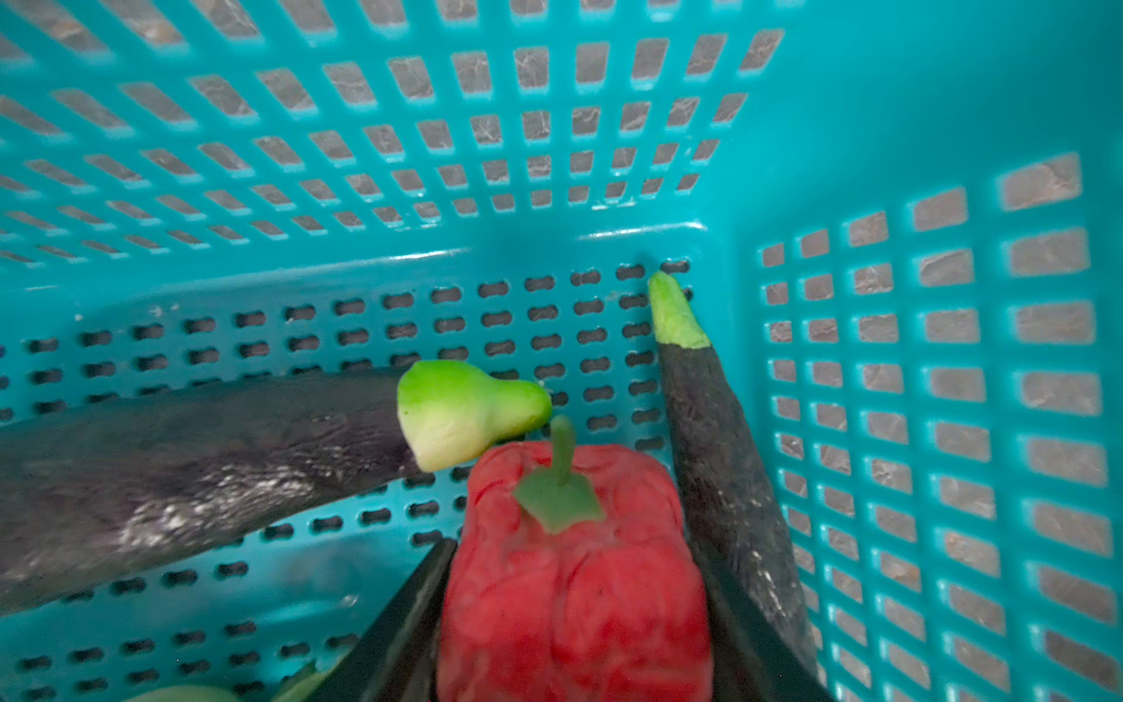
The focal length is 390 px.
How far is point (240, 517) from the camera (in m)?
0.09
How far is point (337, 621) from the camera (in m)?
0.13
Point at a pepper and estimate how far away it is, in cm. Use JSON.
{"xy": [575, 598], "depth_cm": 6.8}
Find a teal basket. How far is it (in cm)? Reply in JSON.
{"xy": [329, 186], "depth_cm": 9.5}
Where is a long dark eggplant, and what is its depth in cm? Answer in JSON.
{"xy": [134, 484], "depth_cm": 8.7}
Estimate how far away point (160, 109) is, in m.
0.07
